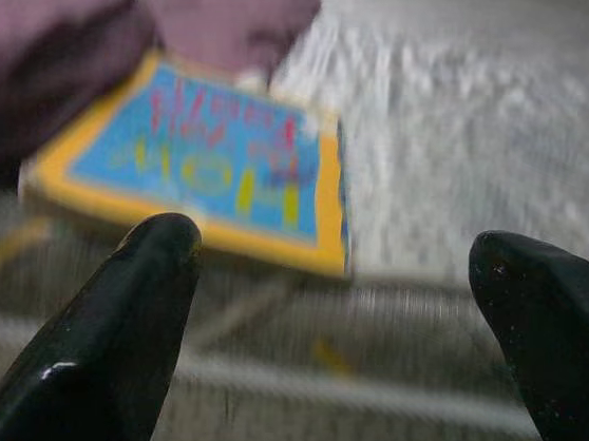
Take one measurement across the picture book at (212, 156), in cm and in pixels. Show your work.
Actual size ≈ 16.6 cm
Edge pixels: (75, 122), (343, 190)
Apparent size = √((343 - 75)² + (190 - 122)²) = 276 px
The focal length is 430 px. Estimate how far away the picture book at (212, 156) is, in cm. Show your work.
Depth = focal length × actual size / apparent size = 430 × 16.6 / 276 = 25.9 cm
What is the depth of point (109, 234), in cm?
21.2
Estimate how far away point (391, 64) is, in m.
0.544
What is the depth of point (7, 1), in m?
0.228
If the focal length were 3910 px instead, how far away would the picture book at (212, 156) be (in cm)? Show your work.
Depth = focal length × actual size / apparent size = 3910 × 16.6 / 276 = 235.2 cm
